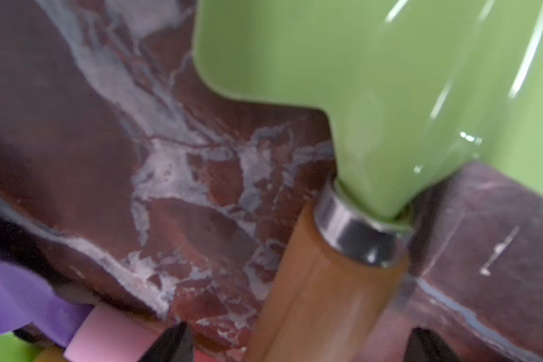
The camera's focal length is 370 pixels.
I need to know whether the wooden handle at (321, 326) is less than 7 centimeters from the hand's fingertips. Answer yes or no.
Yes.

